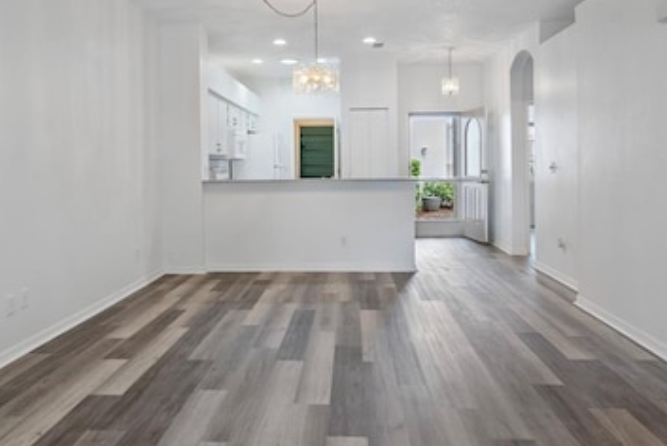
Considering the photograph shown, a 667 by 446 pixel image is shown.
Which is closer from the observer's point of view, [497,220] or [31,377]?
[31,377]

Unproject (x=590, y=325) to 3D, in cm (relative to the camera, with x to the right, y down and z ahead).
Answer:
(192, 75, 400)

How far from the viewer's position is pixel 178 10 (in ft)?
16.9

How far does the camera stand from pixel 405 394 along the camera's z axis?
284 cm

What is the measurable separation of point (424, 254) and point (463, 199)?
81.7 inches

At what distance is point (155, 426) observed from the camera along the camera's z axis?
8.25ft

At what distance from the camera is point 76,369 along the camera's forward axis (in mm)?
3196

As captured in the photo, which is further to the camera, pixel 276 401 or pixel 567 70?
pixel 567 70

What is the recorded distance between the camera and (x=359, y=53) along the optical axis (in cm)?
731

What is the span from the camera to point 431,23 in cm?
577

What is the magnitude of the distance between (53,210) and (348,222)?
3.23m

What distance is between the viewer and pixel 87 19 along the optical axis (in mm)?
4075

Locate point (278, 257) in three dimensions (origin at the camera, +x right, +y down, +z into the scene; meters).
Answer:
(-0.64, 0.38, 6.16)

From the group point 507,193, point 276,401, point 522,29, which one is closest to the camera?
point 276,401

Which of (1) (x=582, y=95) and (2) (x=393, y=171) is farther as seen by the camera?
(2) (x=393, y=171)

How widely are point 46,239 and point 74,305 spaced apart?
2.22 ft

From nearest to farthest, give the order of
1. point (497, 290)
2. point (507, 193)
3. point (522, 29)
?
point (497, 290) < point (522, 29) < point (507, 193)

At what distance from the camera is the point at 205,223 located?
6021 millimetres

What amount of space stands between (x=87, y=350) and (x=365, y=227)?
3.36 metres

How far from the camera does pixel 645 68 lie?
3.31 m

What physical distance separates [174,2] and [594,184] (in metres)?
4.17

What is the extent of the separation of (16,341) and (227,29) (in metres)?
4.02

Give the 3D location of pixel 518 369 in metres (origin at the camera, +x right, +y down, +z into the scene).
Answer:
(1.09, 0.84, 3.17)
